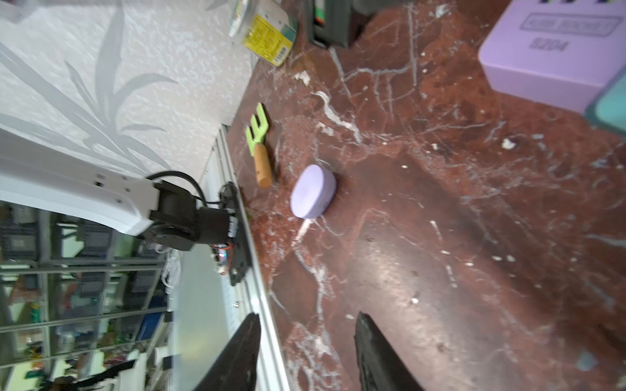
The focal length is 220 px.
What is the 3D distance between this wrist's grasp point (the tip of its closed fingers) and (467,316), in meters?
0.11

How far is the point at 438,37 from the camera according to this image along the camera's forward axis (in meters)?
0.18

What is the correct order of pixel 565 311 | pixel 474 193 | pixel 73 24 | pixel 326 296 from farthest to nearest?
pixel 73 24 → pixel 326 296 → pixel 474 193 → pixel 565 311

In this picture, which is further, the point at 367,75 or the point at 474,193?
the point at 367,75

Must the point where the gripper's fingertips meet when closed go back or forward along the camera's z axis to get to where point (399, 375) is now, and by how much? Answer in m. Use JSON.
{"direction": "back", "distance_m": 0.033}

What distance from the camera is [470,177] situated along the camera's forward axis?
0.487 ft

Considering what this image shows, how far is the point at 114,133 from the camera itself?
0.54 metres

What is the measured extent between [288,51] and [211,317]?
19.31 inches

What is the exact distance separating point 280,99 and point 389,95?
8.49 inches

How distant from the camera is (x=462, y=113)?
159 millimetres

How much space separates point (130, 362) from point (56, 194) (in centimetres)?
90.7

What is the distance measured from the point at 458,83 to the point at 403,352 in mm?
191

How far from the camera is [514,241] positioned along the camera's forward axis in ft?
0.42

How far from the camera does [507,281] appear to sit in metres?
0.13

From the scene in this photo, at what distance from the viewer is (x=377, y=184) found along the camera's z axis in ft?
0.67

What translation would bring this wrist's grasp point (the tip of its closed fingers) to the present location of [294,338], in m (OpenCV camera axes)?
(-0.013, 0.102, 0.159)

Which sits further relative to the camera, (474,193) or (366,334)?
(474,193)

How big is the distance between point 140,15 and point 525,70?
60.1 centimetres

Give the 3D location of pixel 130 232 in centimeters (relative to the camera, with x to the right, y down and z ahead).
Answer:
(-24.4, 4.6, 30.7)

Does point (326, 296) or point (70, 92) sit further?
point (70, 92)

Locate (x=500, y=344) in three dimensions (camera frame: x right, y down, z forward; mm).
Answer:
(111, 78, 124)

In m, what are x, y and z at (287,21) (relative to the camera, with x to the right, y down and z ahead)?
(-0.029, -0.264, 0.354)

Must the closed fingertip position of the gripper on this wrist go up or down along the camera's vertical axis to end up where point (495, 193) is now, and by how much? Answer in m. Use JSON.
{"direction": "up", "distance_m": 0.053}

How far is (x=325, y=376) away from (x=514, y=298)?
171 millimetres

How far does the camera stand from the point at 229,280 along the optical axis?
406 mm

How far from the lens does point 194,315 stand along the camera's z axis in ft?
1.76

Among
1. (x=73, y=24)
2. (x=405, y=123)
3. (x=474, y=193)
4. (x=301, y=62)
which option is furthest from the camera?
(x=73, y=24)
